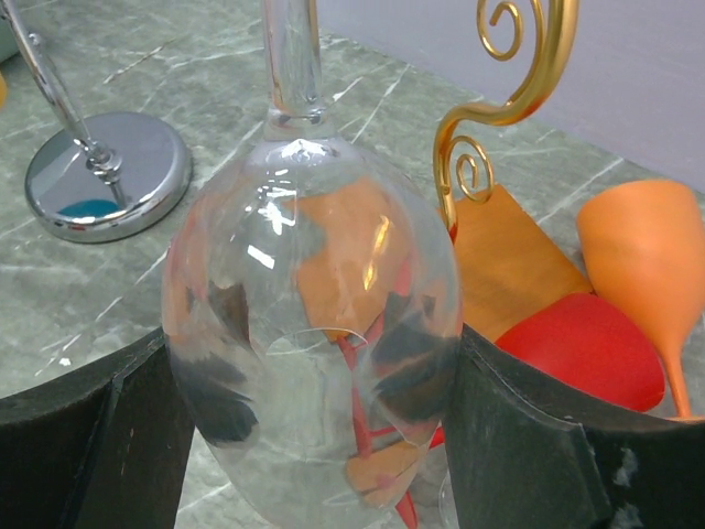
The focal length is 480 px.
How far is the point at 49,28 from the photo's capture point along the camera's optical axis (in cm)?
56.9

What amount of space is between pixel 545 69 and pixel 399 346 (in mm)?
129

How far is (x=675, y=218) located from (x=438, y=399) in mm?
301

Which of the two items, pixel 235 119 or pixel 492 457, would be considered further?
pixel 235 119

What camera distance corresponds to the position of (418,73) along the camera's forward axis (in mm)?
530

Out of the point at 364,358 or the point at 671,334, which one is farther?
the point at 671,334

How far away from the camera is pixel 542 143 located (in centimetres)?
47.5

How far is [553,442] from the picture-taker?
6.6cm

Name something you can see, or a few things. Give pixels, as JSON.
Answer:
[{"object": "red wine glass", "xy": [590, 347]}, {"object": "orange wine glass", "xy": [651, 259]}, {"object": "clear wine glass", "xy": [310, 298]}]

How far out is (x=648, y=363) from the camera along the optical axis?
11.01 inches

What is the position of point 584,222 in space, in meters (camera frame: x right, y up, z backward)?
(0.179, 0.033, -0.374)

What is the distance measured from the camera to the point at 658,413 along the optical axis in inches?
13.21

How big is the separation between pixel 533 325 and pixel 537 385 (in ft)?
0.769

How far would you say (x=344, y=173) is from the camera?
9.8cm

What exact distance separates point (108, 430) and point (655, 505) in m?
0.082

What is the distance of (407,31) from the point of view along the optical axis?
517mm

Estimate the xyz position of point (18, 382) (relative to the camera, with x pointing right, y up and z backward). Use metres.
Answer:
(-0.245, -0.087, -0.340)

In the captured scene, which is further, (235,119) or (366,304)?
(235,119)
